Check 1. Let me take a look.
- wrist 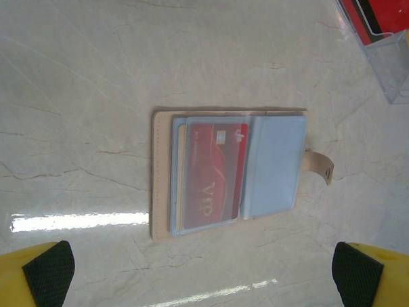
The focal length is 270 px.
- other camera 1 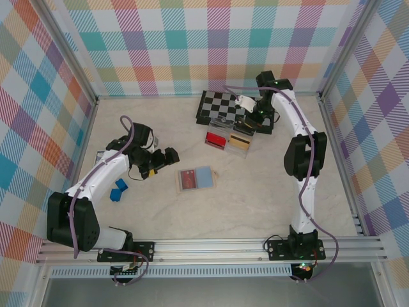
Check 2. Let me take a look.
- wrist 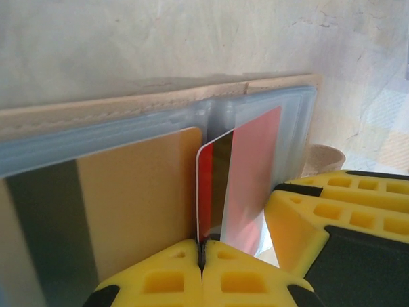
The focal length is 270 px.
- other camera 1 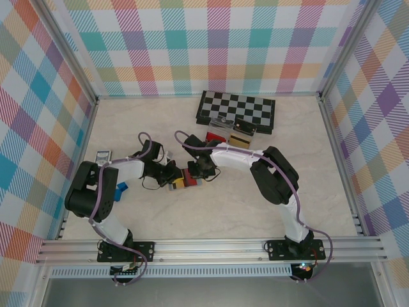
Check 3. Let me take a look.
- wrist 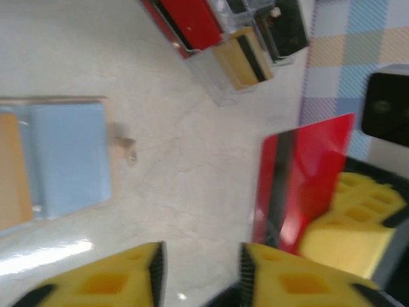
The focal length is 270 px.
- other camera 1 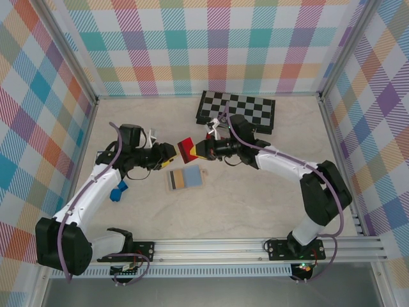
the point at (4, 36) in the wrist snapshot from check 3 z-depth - 19cm
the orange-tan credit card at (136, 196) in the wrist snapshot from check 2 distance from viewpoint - 7cm
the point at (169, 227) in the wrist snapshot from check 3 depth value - 36cm
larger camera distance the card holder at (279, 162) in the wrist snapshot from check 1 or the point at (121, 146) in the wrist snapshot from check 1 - The card holder at (279, 162) in the wrist snapshot from check 1
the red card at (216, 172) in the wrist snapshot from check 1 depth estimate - 22cm
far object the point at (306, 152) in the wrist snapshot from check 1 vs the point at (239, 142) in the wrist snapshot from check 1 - The point at (306, 152) in the wrist snapshot from check 1
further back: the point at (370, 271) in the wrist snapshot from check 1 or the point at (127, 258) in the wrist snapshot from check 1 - The point at (127, 258) in the wrist snapshot from check 1
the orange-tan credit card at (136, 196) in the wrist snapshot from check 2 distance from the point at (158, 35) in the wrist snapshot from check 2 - 4cm
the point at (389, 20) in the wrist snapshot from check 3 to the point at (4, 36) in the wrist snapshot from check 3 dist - 82cm
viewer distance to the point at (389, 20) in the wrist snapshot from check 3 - 68cm
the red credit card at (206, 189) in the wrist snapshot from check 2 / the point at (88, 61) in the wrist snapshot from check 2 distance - 5cm
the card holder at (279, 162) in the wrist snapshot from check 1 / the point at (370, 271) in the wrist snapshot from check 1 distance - 18cm
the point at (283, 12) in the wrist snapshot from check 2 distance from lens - 10cm
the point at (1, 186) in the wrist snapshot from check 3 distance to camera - 19cm
